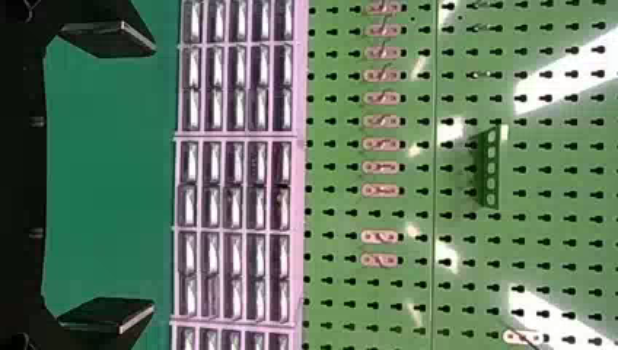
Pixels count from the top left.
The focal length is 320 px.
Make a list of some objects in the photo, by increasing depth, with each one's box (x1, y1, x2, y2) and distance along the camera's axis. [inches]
- green pegboard: [305, 0, 618, 350], 26.0 in
- pink pegboard hook: [361, 252, 398, 268], 26.7 in

